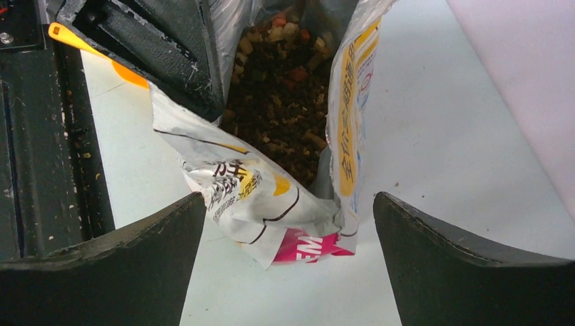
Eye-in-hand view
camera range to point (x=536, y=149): 545 mm
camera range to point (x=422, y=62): 558 mm
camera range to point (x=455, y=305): 76 mm
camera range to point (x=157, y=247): 95 mm
